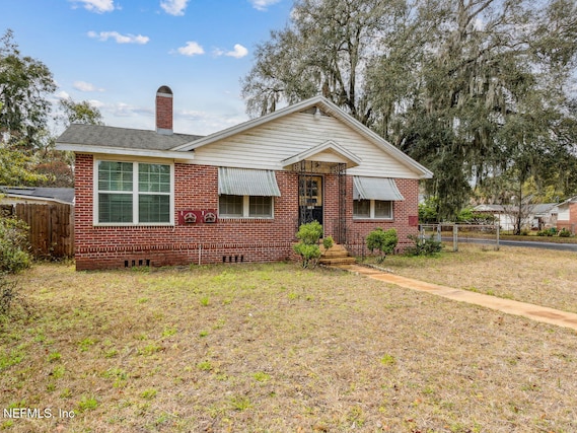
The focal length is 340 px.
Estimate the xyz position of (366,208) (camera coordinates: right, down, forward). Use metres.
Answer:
(2.97, -0.31, 12.82)

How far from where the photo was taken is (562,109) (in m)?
15.9

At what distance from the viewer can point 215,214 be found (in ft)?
34.6

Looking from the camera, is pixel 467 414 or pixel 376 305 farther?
pixel 376 305

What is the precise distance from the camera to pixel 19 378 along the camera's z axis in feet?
10.4

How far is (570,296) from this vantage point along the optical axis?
6641mm

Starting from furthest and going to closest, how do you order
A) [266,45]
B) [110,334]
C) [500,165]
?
[266,45] → [500,165] → [110,334]

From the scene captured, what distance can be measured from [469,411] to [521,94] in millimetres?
17748

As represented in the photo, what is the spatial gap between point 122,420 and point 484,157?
18.6 m

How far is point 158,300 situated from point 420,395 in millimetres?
4631

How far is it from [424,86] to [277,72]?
349 inches

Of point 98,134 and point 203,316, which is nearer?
point 203,316

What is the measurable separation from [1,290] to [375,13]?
64.8 feet

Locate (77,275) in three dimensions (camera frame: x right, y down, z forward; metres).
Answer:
(-5.26, 1.47, 8.36)

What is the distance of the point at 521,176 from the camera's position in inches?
672

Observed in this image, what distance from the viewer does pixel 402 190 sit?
13186 mm

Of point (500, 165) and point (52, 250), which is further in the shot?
point (500, 165)

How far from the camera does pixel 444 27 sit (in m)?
18.4

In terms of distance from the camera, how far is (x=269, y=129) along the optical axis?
1132 centimetres

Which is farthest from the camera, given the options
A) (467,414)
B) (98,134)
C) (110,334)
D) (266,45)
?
(266,45)

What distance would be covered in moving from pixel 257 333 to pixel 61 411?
2.26 metres

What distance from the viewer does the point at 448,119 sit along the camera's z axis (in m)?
17.0

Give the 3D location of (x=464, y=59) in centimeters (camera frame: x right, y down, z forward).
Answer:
(905, -807, 1731)
